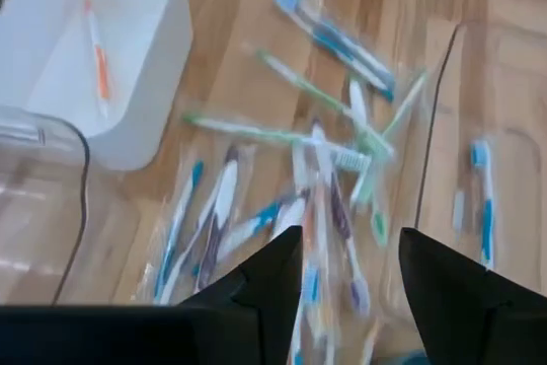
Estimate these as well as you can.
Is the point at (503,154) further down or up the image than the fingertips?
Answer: The point at (503,154) is further up in the image.
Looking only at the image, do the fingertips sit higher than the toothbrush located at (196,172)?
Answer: No.
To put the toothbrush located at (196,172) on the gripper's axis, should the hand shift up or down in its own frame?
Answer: It's down in the gripper's frame.
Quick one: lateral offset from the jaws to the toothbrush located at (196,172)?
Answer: It comes to 12.4 cm to the left.
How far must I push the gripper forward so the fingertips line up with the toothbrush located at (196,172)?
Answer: Still 18.6 cm.
